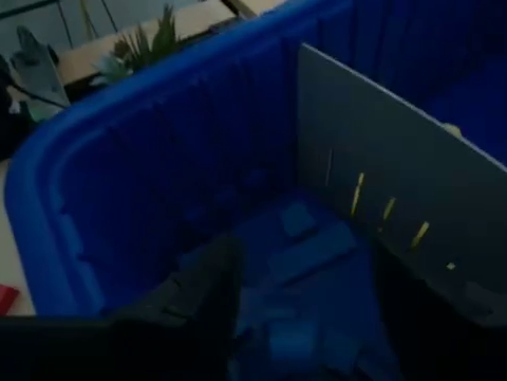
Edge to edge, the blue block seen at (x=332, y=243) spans three centimetres.
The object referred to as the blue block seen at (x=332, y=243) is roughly nine centimetres long.
